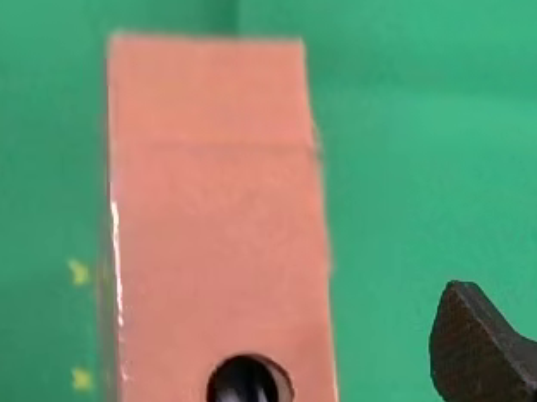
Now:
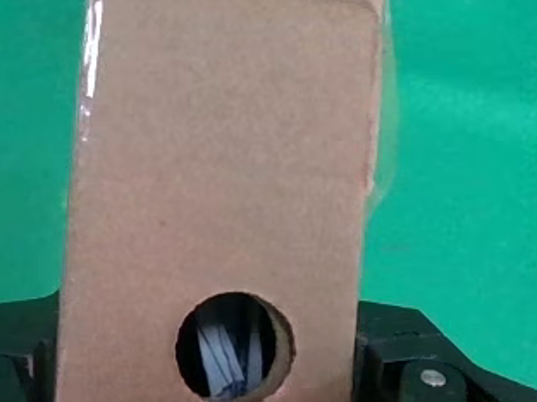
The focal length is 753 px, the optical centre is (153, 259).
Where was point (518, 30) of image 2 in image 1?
out of view
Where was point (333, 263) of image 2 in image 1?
moved
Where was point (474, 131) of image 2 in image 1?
out of view
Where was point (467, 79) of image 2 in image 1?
out of view
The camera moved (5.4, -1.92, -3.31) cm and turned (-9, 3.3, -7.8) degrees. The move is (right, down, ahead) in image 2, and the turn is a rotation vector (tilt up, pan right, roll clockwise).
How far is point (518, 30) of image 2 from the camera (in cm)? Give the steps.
Match in image 1: out of view, so can't triangulate
Estimated depth ≈ 51.5 cm
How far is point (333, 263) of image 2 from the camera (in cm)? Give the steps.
Match in image 1: it moved, so can't triangulate
Estimated depth ≈ 12.3 cm
